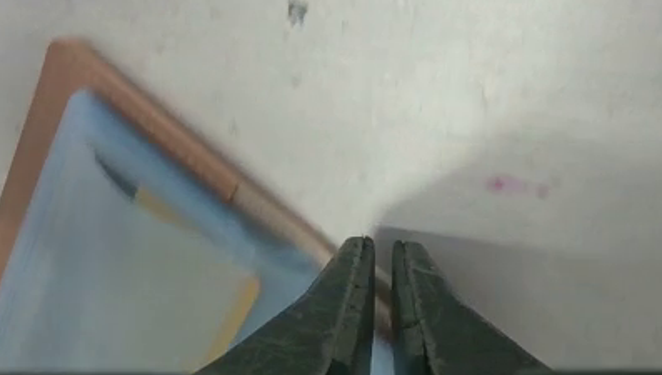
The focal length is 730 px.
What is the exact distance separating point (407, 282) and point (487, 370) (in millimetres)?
45

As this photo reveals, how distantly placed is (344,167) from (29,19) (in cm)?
9.1

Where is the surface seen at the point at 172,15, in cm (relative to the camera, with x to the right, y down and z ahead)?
(-3.5, -3.8, 16.3)

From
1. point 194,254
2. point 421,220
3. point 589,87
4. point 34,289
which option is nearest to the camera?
point 589,87

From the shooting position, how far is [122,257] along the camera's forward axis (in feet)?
0.590

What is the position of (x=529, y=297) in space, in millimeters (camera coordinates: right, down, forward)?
(39, 22, 140)

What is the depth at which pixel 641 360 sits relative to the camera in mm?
133

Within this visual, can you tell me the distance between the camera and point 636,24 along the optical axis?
11.6cm

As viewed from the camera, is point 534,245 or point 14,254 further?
point 14,254

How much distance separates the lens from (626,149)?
12.3 cm

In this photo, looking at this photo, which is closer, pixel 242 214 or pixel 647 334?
pixel 647 334

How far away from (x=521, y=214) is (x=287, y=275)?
0.054 meters

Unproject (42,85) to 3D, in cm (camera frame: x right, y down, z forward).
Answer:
(-7.1, -2.6, 18.7)

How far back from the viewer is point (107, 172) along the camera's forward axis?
6.87 inches

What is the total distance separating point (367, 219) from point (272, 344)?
2.61 inches

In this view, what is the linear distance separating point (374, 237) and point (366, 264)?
0.78 inches

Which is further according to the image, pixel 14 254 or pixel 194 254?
pixel 14 254

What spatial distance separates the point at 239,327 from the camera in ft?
0.564

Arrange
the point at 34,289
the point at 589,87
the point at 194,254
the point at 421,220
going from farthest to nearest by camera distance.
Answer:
the point at 34,289 → the point at 194,254 → the point at 421,220 → the point at 589,87

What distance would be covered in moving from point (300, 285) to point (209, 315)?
0.028 metres

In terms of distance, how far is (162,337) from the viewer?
0.183m

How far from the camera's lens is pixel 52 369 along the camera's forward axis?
0.662 feet

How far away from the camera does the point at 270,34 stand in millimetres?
152
